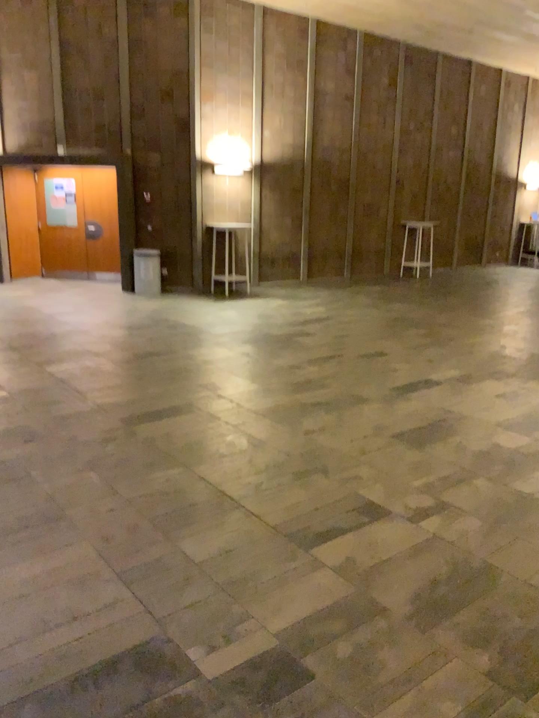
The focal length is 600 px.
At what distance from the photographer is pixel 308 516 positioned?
3.06 metres

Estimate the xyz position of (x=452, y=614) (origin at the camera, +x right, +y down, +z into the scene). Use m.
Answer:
(0.71, 1.03, 2.32)

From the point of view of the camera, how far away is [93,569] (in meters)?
2.56

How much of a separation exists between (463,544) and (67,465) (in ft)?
7.42

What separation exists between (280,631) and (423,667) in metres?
0.52

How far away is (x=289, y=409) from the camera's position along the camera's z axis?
459cm

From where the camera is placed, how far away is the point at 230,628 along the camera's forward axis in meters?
2.22

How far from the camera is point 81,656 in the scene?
81.2 inches

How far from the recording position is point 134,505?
3.12 meters

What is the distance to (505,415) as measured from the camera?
4539mm

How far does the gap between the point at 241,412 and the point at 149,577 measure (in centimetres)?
209

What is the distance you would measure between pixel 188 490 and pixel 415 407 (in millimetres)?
2142

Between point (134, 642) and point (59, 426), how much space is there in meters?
2.32

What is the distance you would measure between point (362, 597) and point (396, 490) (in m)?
1.01

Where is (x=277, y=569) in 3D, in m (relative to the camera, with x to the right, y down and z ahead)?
(0.04, 0.95, 2.59)

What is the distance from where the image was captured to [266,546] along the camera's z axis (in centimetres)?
277

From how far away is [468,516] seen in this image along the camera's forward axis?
3.07 metres

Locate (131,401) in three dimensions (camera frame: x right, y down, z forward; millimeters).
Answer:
(-1079, 396, 4719)
